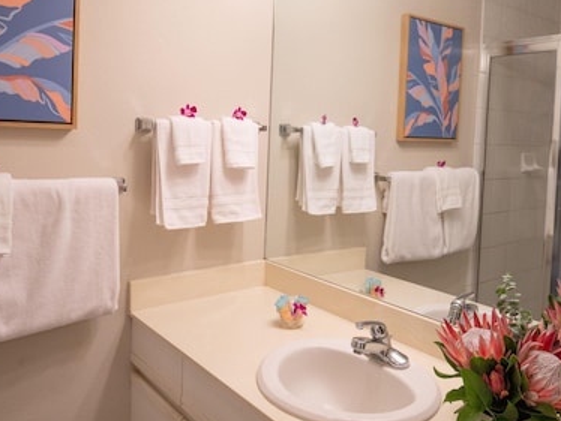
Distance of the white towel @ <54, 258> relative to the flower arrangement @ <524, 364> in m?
1.16
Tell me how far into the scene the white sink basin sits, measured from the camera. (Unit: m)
1.62
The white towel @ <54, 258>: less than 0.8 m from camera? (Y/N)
N
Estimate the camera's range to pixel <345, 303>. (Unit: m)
1.90
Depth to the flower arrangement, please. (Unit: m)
1.17
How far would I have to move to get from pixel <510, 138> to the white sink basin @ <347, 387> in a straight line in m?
0.77
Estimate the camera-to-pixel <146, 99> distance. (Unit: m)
1.87
